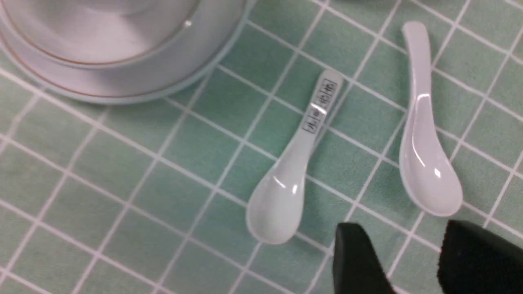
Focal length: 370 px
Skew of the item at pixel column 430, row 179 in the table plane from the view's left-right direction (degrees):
83
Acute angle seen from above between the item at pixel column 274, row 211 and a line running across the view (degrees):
70
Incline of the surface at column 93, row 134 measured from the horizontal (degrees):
0
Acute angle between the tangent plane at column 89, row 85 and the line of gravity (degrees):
88
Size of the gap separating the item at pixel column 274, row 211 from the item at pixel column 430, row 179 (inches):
1.9
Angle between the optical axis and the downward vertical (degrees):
5
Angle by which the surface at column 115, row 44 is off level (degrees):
12
